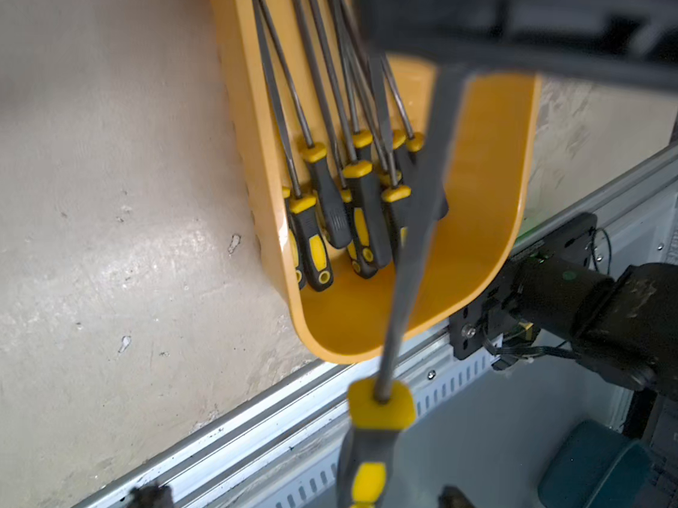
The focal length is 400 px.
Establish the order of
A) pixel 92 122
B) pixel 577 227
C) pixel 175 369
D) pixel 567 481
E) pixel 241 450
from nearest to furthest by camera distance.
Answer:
1. pixel 92 122
2. pixel 175 369
3. pixel 241 450
4. pixel 577 227
5. pixel 567 481

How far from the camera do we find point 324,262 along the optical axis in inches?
9.63

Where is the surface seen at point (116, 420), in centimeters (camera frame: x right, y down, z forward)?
(-13.1, 9.1, 22.1)

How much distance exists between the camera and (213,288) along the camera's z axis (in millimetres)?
229

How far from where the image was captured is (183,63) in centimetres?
18.7

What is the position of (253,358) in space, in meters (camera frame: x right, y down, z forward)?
(-0.058, 0.065, 0.261)

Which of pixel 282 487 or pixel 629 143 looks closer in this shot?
pixel 282 487

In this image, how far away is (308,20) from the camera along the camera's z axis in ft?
0.693

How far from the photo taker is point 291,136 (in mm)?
224

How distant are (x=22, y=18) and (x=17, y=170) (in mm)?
55

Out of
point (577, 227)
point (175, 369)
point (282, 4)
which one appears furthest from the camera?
point (577, 227)

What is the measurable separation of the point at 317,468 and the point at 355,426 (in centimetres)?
25.1

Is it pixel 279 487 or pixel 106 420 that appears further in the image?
pixel 279 487

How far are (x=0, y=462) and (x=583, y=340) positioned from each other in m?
0.396

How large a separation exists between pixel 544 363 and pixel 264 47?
17.69 inches

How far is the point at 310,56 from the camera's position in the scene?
8.45 inches

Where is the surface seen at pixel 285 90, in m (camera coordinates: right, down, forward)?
(-0.029, -0.079, 0.215)

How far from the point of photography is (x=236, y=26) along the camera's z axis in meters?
0.141

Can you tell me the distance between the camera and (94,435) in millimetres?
216

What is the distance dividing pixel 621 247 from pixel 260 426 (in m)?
0.451

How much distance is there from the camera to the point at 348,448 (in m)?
0.110

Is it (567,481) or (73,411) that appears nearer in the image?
(73,411)

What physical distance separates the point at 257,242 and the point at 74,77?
0.373 feet
